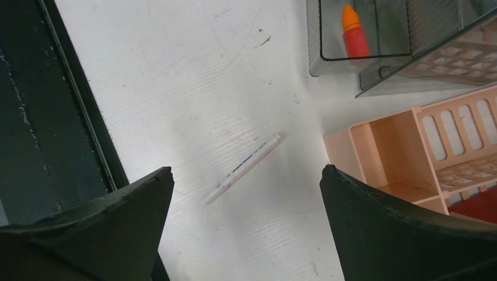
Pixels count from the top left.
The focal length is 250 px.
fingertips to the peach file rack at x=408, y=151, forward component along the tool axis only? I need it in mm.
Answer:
72 millimeters
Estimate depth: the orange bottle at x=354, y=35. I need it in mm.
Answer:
248 millimeters
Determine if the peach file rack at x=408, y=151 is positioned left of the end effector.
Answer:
no
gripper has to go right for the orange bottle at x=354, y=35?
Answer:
yes
